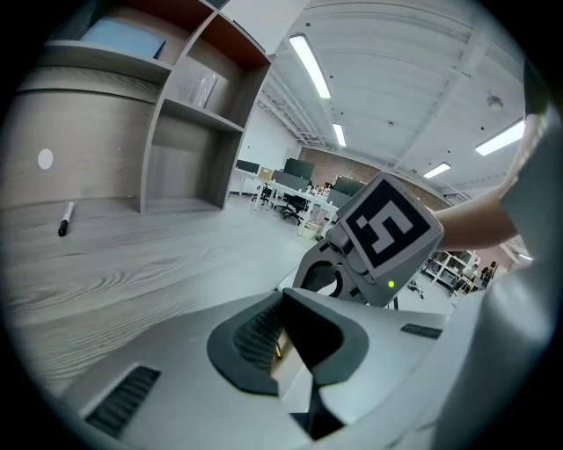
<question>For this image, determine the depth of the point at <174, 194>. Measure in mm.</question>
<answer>About 386 millimeters.</answer>
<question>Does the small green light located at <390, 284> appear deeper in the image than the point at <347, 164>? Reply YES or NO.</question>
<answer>NO.</answer>
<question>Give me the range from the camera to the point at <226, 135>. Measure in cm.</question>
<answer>About 40 centimeters.</answer>
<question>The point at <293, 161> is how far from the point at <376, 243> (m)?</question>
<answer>About 2.67 meters.</answer>
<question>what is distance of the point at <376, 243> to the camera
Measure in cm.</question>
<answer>About 9 centimeters.</answer>
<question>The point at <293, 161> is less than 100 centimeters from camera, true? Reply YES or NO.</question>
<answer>NO.</answer>
